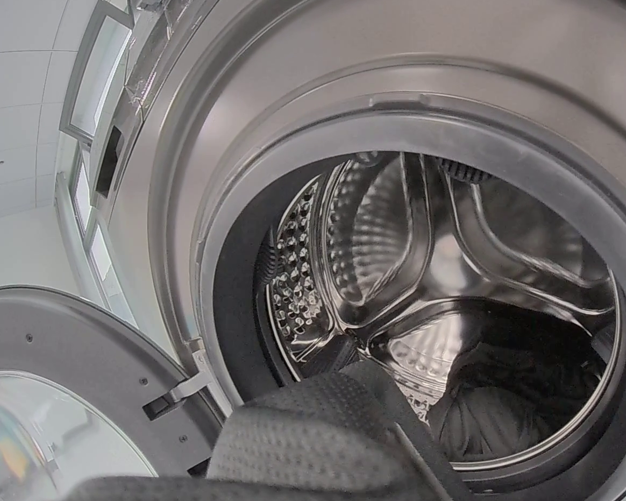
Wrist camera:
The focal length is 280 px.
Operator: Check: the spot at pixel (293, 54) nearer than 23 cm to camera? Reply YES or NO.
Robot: YES
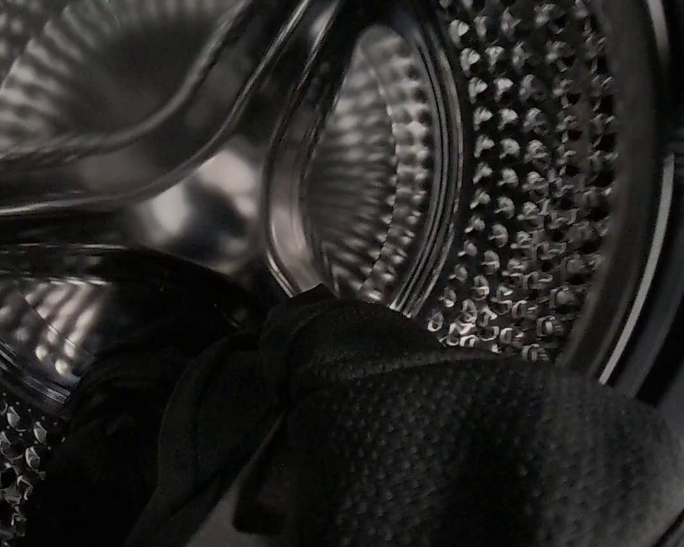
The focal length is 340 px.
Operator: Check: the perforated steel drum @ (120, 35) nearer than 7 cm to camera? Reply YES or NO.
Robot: NO
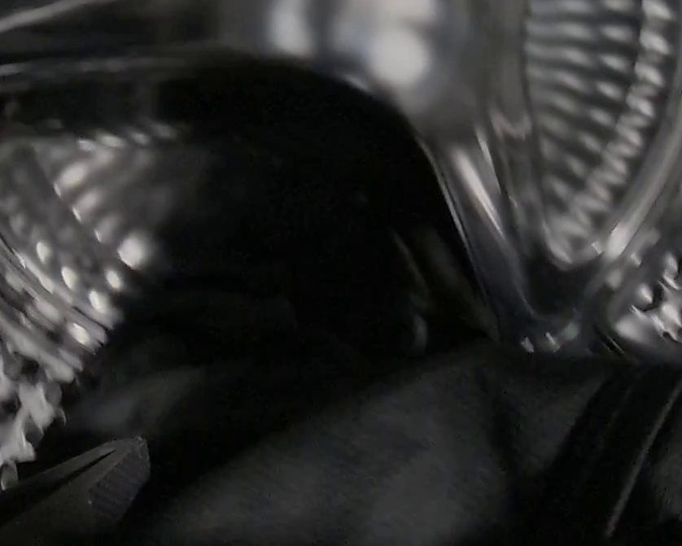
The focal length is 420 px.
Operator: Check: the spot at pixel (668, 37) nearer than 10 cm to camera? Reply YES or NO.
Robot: NO
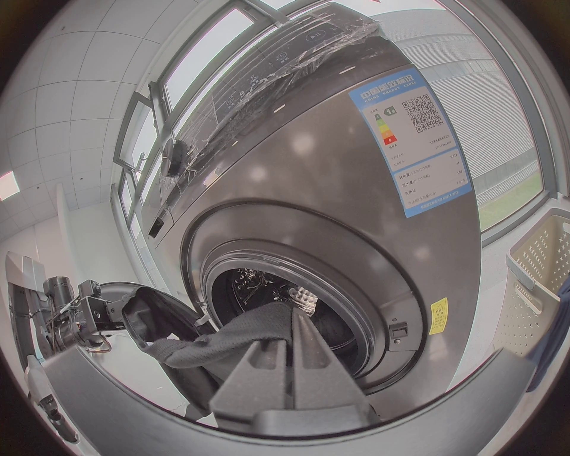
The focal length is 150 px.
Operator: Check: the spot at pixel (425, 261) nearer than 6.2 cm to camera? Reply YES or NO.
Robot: NO
